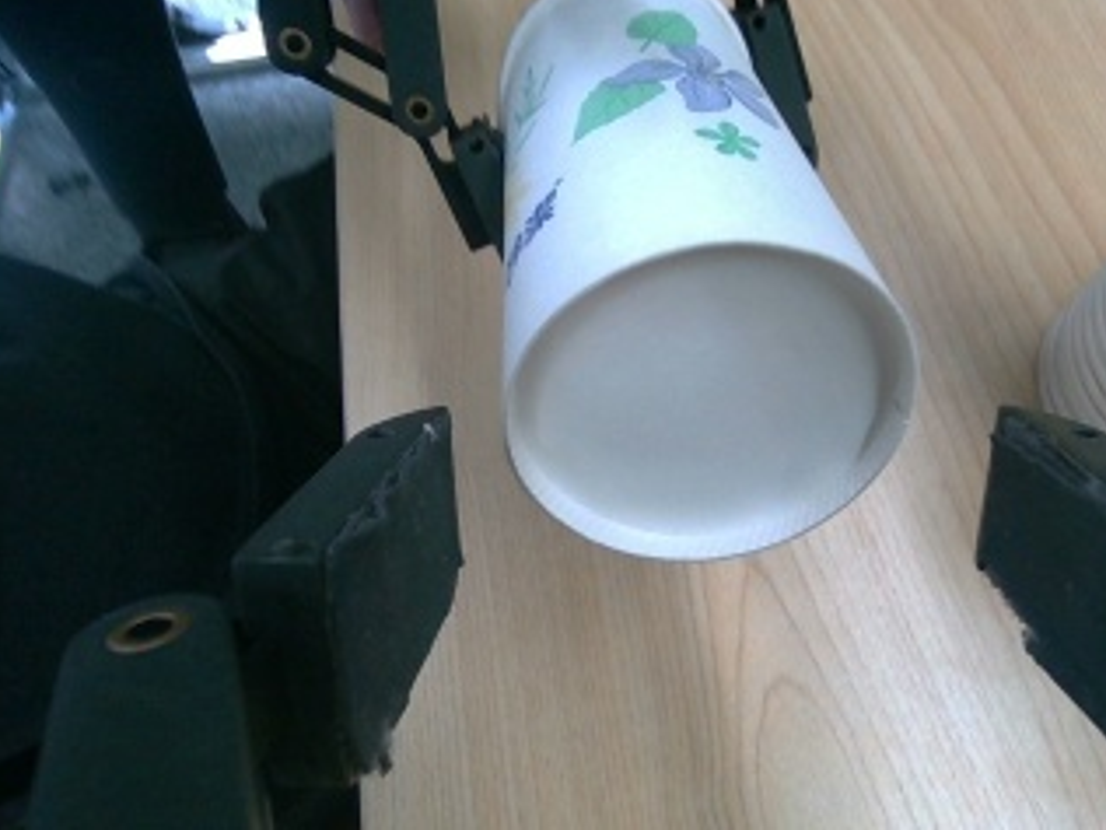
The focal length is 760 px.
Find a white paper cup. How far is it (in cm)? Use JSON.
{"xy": [712, 358], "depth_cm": 9.8}
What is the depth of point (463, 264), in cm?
23.3
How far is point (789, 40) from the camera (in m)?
0.150
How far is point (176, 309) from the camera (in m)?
0.313
